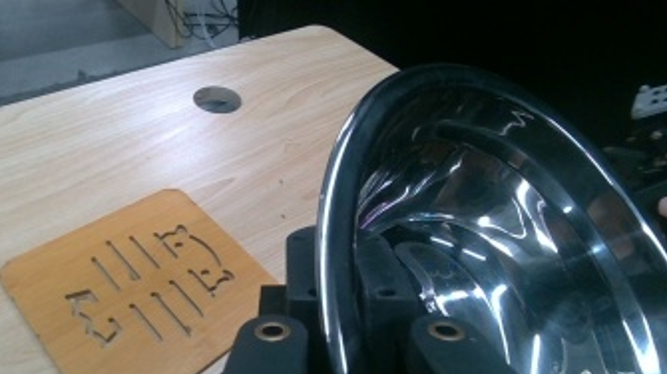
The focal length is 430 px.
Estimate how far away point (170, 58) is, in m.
1.573
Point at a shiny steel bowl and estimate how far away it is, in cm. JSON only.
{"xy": [466, 176], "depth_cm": 18.2}
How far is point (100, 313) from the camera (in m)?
0.269
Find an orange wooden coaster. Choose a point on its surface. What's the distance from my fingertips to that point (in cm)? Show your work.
Where the fingertips would meet: pixel (327, 262), depth: about 11.2 cm
Orange wooden coaster: pixel (136, 293), depth: about 28.2 cm
Ahead = object depth - fingertip depth = 28.2 - 11.2 = 17.0 cm
Right of the fingertips: about -10.9 cm
Down from the fingertips: about 3.0 cm
Straight-line distance = sqrt(ahead^2 + right^2 + down^2) = sqrt(17.0^2 + (-10.9)^2 + 3.0^2) = 20.4 cm
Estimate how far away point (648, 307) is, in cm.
16.8
